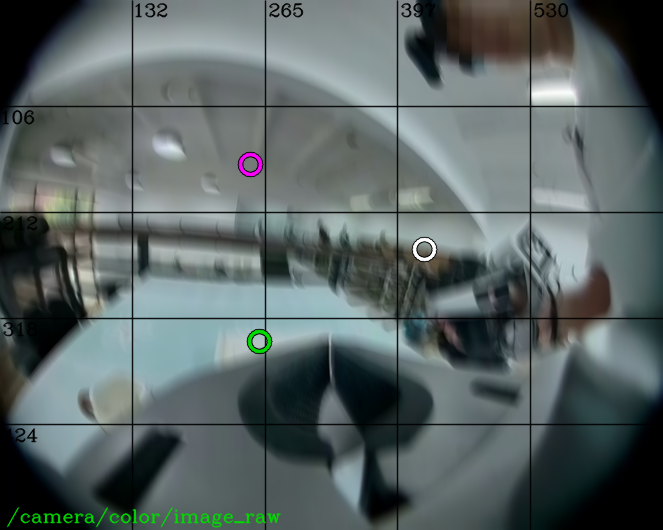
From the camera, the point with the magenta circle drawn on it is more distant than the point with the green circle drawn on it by 4.50m.
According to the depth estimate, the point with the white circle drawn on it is 4.83m from the camera.
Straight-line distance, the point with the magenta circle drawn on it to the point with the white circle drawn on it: 6.89m.
